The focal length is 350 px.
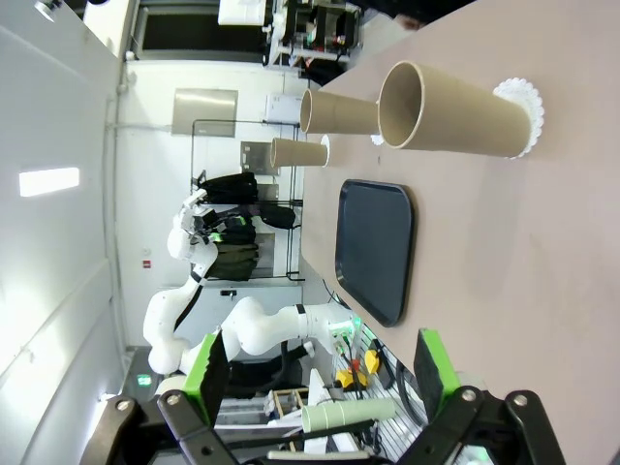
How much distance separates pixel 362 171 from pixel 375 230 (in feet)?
0.481

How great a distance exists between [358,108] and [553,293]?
1.565ft

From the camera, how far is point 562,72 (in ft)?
0.863

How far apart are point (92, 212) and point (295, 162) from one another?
3325 millimetres

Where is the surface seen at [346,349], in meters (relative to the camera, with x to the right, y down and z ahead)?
(0.118, 0.359, 1.122)

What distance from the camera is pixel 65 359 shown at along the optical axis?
95.37 inches

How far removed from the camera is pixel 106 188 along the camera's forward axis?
3.613 m

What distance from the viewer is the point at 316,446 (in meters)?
1.249

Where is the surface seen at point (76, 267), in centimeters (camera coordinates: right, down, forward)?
(-232.6, 26.1, 290.8)

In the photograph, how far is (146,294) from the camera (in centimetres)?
440.8

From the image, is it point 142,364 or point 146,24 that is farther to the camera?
point 142,364

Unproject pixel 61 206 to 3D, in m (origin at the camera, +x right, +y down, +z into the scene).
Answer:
(-2.230, -0.310, 2.554)

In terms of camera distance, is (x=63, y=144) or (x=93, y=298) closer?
(x=63, y=144)

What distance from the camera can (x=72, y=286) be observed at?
9.156ft

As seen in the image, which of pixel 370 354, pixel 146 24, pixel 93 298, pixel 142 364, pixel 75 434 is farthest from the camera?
pixel 142 364

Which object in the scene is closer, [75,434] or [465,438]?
[465,438]

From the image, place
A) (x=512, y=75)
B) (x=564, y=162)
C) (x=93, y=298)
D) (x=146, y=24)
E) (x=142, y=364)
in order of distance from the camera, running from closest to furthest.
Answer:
(x=564, y=162), (x=512, y=75), (x=93, y=298), (x=146, y=24), (x=142, y=364)

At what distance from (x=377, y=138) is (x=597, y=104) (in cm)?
48.8

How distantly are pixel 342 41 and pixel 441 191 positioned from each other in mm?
2748

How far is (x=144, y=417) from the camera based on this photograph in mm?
98

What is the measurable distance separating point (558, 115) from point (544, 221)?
11.3 cm

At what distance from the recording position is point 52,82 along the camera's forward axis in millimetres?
2081

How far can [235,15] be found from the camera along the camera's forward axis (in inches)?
101.81
